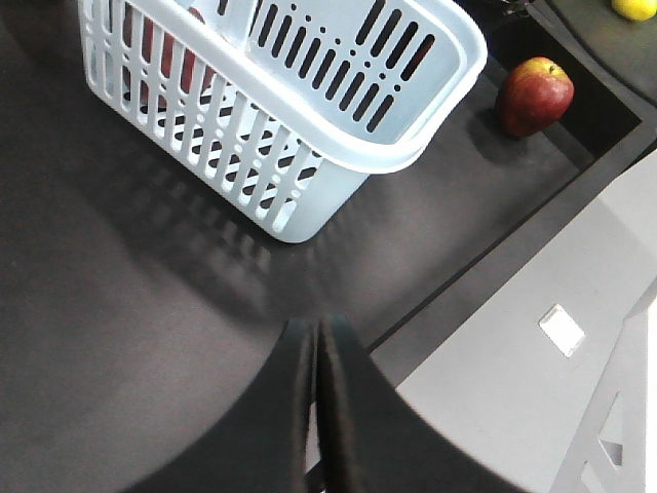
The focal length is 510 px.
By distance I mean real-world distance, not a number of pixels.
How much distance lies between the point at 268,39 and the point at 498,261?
281 mm

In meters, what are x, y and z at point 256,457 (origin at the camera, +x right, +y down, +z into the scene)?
(-0.008, 0.029, 0.064)

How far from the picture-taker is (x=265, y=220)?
37.1cm

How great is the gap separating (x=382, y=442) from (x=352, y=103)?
0.41 metres

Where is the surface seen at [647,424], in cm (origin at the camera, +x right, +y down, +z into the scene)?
(23.4, 14.0, 36.1)

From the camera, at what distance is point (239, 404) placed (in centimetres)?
7.9

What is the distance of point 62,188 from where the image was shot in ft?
1.16

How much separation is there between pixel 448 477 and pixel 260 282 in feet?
1.04

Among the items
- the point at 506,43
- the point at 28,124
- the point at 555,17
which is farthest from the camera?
the point at 555,17

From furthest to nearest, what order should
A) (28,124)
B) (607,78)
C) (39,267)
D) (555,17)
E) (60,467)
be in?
(555,17)
(607,78)
(28,124)
(39,267)
(60,467)

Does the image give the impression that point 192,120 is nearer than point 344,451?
No

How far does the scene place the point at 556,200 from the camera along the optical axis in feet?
1.47

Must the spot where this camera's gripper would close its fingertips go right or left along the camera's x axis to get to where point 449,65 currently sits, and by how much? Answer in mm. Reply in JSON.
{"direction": "right", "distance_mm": 100}

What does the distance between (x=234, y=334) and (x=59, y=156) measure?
180mm

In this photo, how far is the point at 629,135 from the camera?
1.797ft

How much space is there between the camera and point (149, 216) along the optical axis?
368 mm

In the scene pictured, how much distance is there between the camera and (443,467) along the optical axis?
0.206 ft

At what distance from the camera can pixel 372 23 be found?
1.388 ft

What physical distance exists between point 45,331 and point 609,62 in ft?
2.71

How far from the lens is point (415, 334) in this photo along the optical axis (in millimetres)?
319

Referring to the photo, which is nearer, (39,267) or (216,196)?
(39,267)

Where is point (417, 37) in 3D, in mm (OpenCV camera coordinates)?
(78, -146, 395)

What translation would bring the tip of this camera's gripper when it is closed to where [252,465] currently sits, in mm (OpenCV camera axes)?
(-8, -1, -58)

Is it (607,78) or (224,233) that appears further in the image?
(607,78)

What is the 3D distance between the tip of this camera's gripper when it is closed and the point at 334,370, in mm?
31

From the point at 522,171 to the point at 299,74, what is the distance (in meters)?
0.27

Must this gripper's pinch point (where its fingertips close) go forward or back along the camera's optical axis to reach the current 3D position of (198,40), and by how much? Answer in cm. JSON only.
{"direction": "forward", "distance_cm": 15.1}
